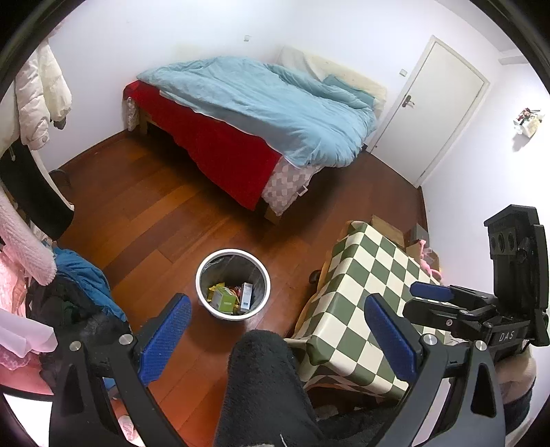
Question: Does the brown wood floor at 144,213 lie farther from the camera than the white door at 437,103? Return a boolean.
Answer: false

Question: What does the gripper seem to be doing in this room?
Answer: It seems to be reaching toward a round white container on the floor that holds a few small packages.

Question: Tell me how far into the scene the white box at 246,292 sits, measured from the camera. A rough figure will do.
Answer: approximately 0.78 m

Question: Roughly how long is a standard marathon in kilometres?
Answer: About 42 kilometres

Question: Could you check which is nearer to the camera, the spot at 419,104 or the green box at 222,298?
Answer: the green box at 222,298

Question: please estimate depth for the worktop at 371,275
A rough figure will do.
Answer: approximately 0.65 m

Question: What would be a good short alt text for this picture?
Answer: Wide-angle view of a gripper in a bedroom

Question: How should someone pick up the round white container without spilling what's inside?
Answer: Hold it by opposite sides of the rim and keep it level while lifting.

